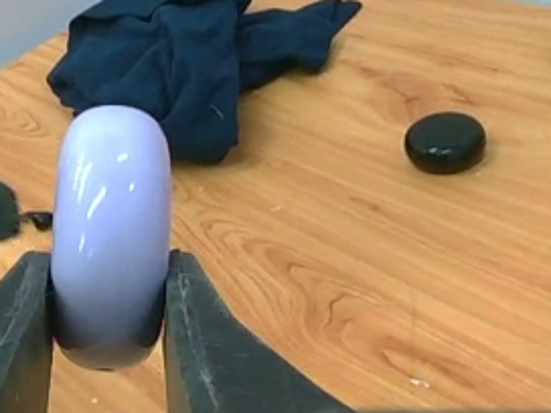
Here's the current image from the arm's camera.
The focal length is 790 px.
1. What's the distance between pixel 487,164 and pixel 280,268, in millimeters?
Approx. 147 millimeters
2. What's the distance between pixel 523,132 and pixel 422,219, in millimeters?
Approx. 101 millimeters
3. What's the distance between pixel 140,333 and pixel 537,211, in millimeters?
Approx. 385 millimeters
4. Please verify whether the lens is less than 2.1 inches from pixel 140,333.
No
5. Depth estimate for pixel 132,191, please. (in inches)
Approx. 5.0 inches
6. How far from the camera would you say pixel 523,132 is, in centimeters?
Approx. 53.5 centimeters
